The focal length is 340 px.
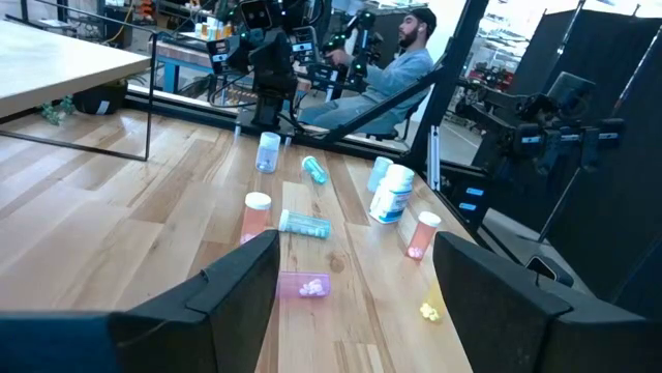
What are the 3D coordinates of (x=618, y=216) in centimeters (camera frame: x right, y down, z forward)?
(201.6, 18.6, 234.4)

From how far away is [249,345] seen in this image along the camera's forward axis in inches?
3.06

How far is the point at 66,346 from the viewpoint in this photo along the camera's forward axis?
3.5 cm

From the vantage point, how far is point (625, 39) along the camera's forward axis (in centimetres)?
223.8

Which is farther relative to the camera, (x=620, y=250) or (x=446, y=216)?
(x=620, y=250)

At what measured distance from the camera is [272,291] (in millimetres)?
95

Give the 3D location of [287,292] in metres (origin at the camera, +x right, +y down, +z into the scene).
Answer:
(-0.046, 0.101, 0.330)

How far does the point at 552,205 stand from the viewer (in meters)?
2.93

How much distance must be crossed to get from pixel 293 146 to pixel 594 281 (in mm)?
2649

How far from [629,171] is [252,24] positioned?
9.476 ft

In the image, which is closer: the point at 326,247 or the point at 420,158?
the point at 326,247

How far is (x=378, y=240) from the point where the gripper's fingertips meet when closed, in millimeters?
363

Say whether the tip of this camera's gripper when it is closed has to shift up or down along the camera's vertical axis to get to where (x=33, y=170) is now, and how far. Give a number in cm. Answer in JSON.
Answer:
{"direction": "up", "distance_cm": 4.2}

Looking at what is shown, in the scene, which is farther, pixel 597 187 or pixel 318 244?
pixel 597 187

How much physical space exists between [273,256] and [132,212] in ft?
1.16

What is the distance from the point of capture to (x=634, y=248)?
2.17 m

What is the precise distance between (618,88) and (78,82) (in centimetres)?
299.4

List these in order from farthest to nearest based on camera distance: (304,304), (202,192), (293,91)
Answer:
(293,91) > (202,192) > (304,304)

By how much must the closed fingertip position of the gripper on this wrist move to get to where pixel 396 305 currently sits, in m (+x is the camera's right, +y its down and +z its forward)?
(0.057, 0.103, 0.246)

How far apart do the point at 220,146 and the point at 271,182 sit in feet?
0.49

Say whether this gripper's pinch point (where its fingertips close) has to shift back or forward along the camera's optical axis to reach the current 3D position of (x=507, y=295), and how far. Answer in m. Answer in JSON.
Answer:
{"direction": "back", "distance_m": 0.039}

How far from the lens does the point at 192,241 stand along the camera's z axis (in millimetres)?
360

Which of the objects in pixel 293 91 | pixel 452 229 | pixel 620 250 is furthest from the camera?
pixel 620 250

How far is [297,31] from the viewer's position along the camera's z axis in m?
0.54

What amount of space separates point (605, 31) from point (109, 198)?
3.12 meters

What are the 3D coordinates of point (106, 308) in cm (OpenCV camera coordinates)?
(-17.9, 9.3, 26.2)

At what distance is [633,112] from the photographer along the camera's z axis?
2307 mm
